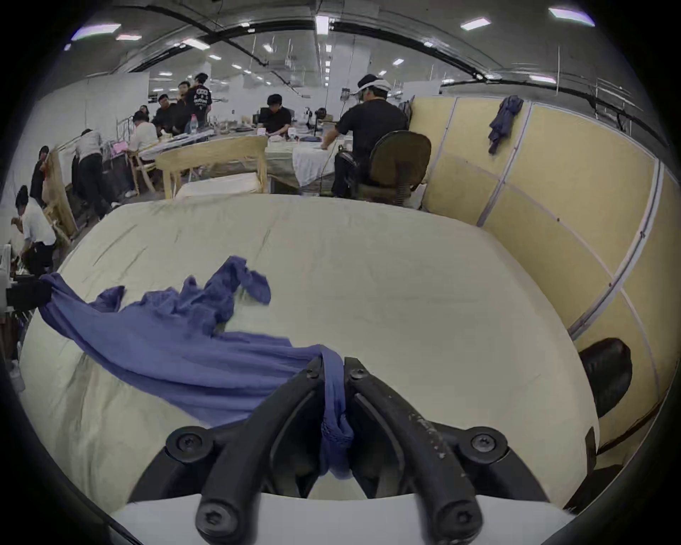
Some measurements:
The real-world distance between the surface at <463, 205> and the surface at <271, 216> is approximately one thousand five hundred forty-eight millimetres.
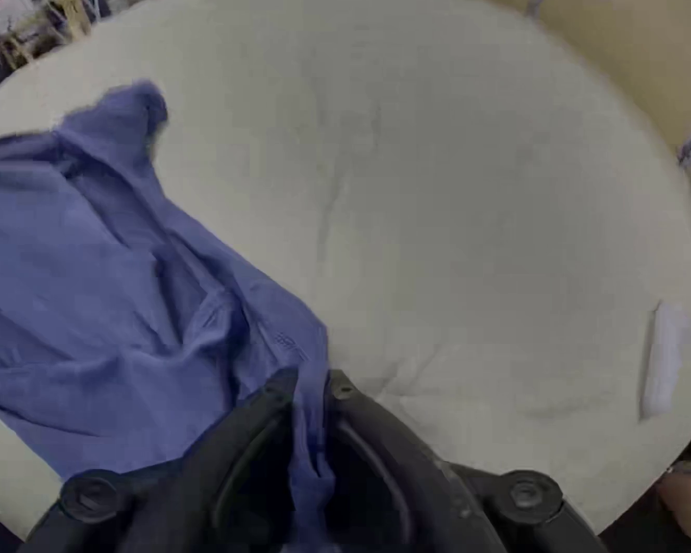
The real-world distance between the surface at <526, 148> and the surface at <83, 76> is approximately eight hundred thirty-three millimetres.
